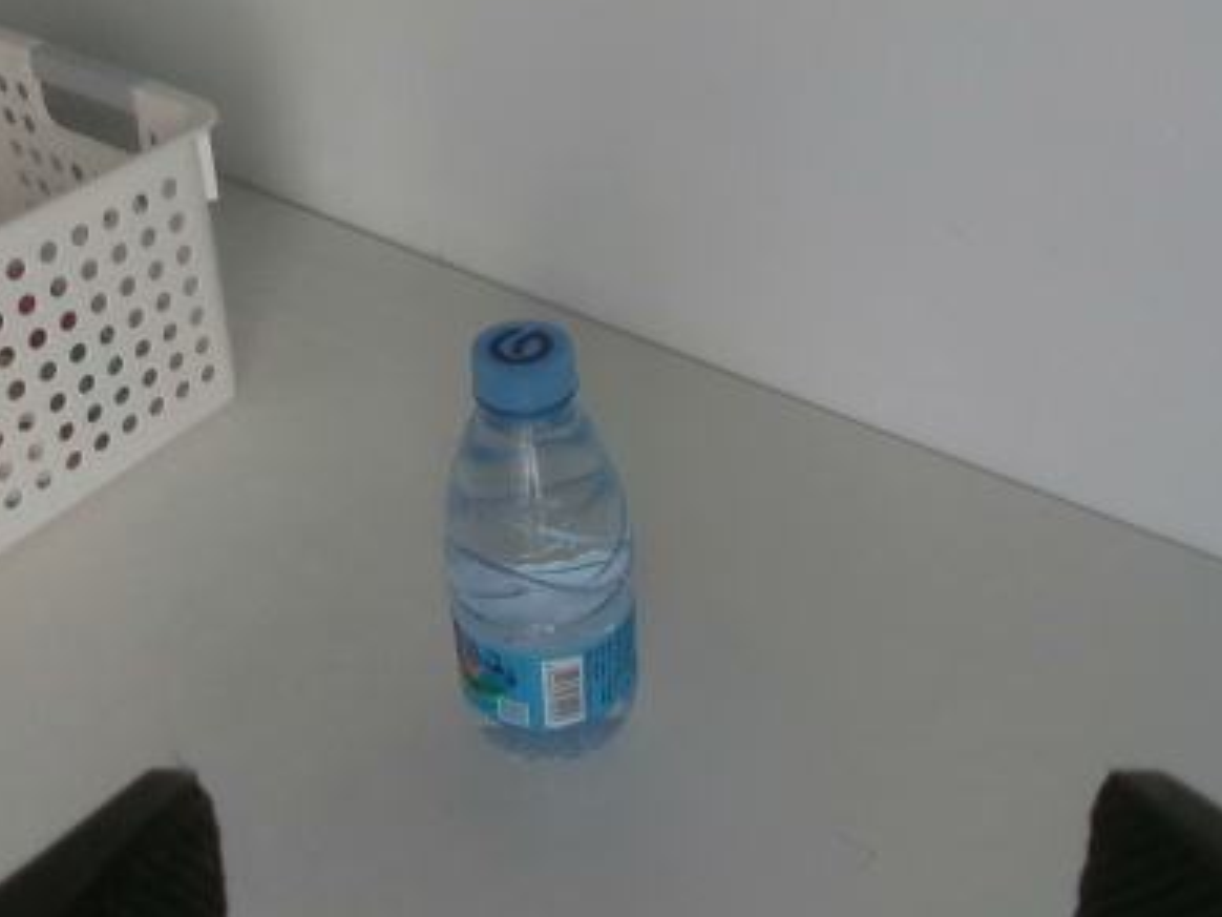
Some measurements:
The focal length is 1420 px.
Jaw opening for the bottle? In centimetres, please.
About 5.9 cm
Not the length, the width: how wide is the blue cap? In centimetres, please.
About 3.0 cm
The blue cap is how far from the camera? In centimetres, please.
About 41.6 cm
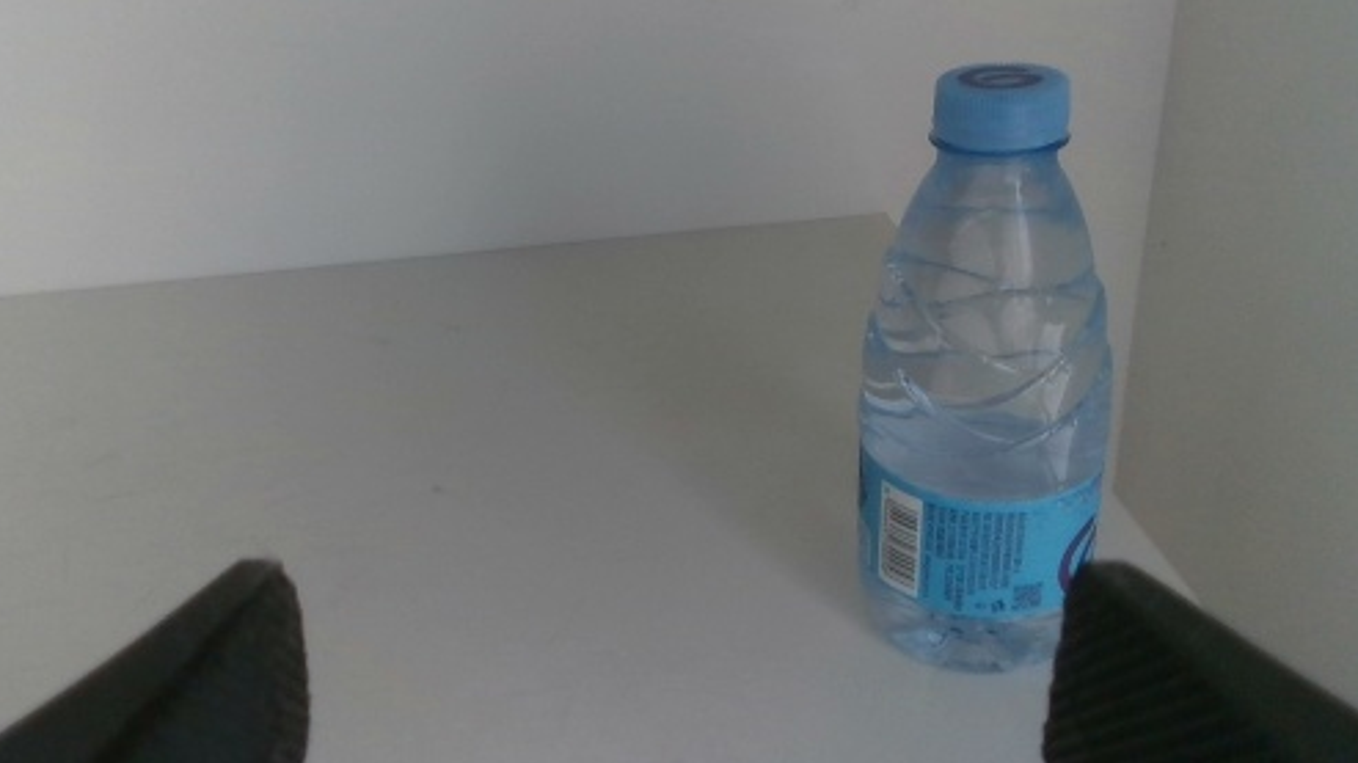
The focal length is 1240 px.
The blue cap is how far from the camera? In centimetres, please.
About 29.9 cm
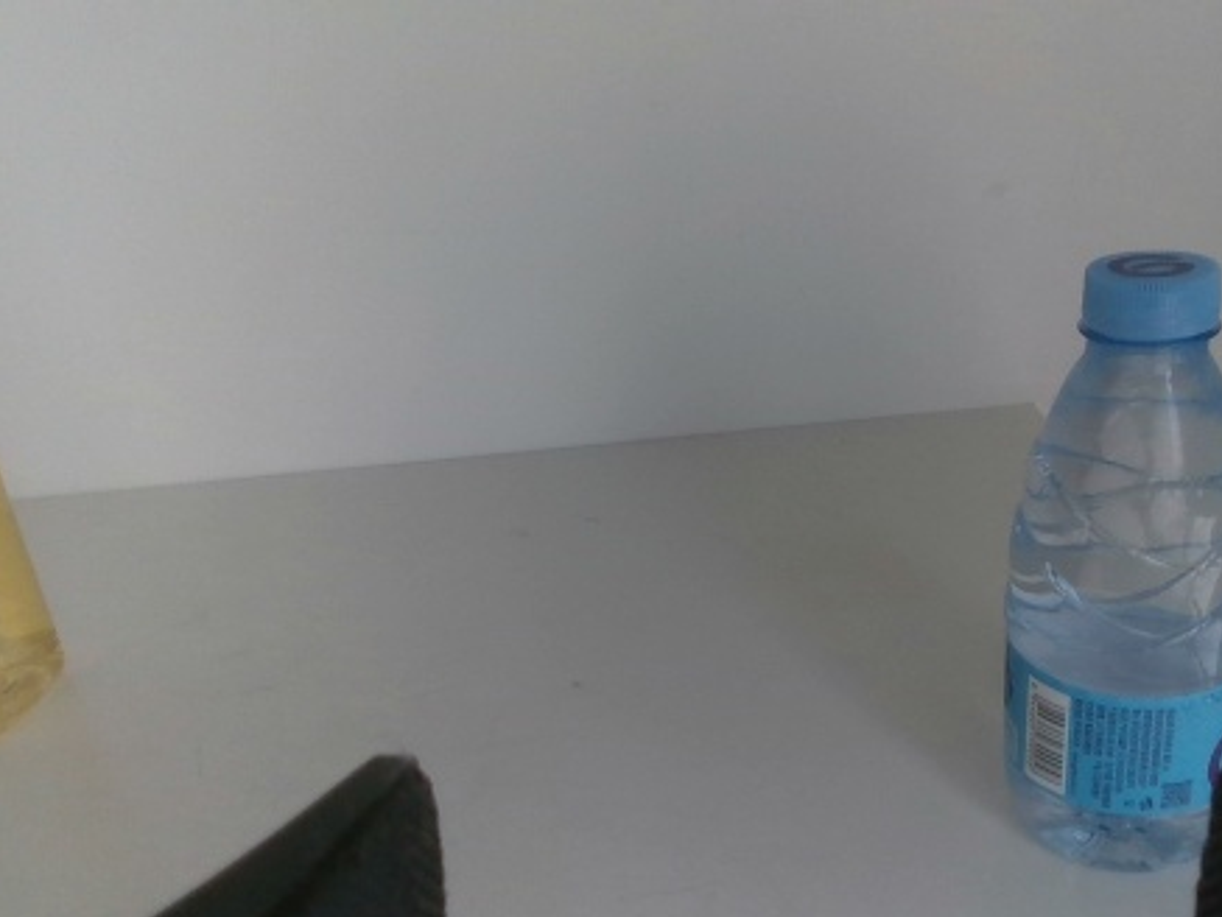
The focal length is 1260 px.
The blue cap at column 1153, row 297 is how far from the camera? In centimetres, please.
About 29.7 cm
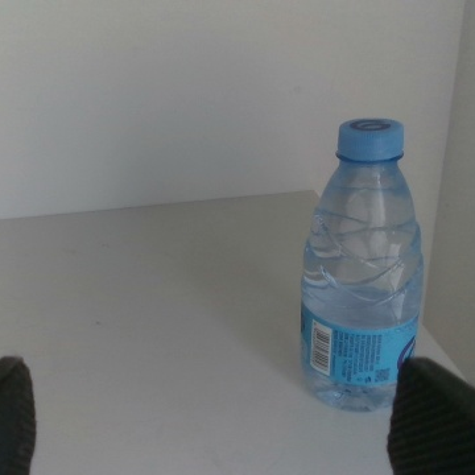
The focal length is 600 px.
The blue cap is how far from the camera? In centimetres, please.
About 29.8 cm
